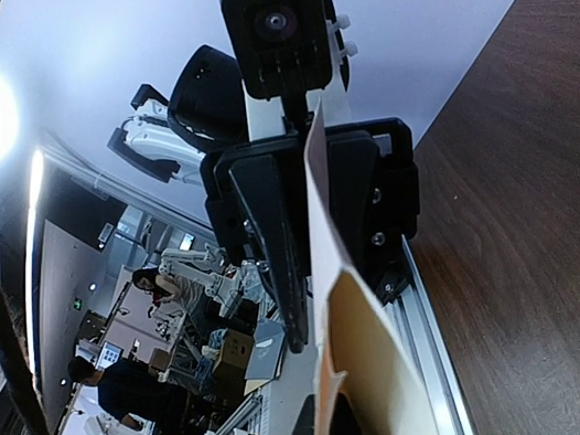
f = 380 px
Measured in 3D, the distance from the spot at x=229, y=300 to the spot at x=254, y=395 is 644 mm.
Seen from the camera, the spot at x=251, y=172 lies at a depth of 148 mm.
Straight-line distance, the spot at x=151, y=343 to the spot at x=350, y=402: 3809 mm.
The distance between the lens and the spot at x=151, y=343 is 3410 mm.
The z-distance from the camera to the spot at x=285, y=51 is 129 mm.
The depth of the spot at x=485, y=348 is 308 mm.
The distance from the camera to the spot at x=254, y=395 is 785 mm.
